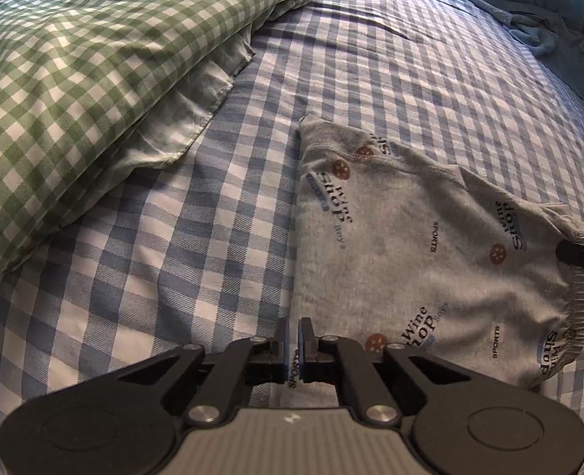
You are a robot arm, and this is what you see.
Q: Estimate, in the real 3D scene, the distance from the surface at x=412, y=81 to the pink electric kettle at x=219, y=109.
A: no pink electric kettle visible
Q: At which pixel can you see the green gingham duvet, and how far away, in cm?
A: x=65, y=71, 15 centimeters
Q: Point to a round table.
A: not visible
